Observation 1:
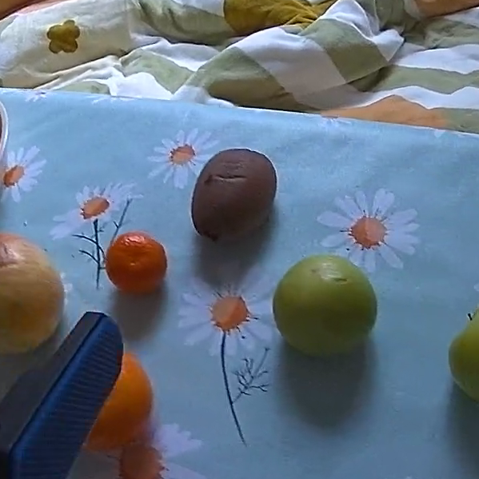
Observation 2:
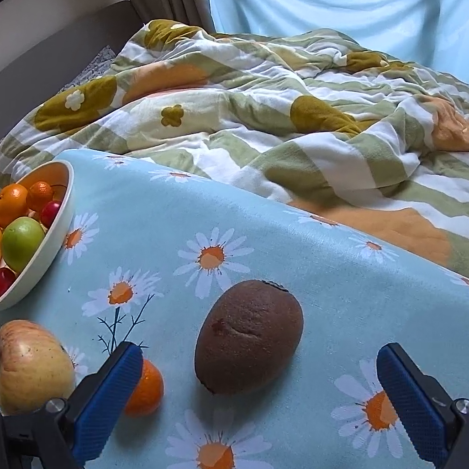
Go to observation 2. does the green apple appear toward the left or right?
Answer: Left.
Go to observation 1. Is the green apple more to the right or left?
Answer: Right.
